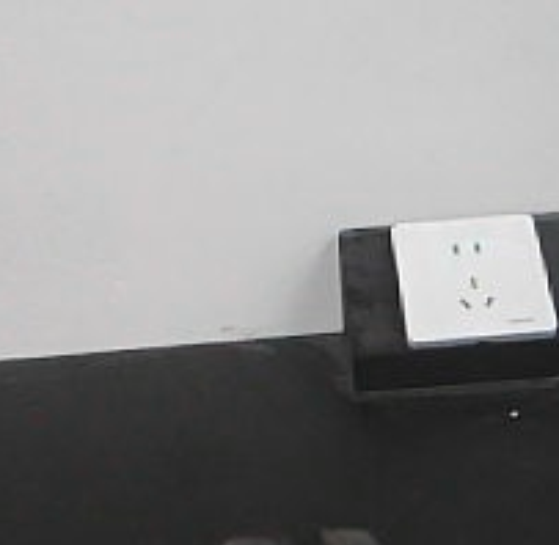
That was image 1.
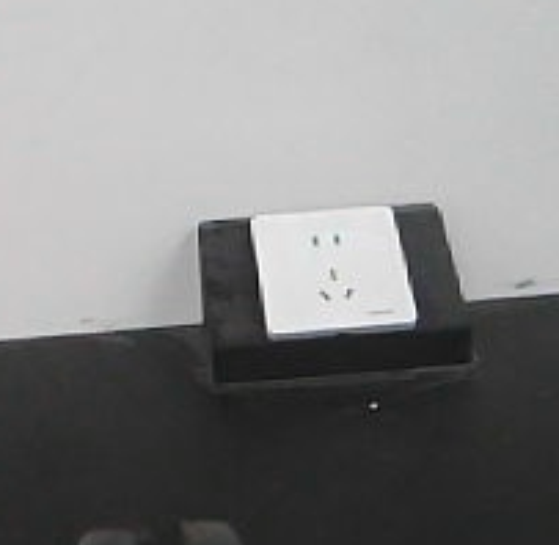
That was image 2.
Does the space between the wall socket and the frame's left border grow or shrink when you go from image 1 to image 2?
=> Shrink.
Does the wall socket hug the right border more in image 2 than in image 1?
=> No.
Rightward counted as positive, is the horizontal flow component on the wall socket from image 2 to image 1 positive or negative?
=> Positive.
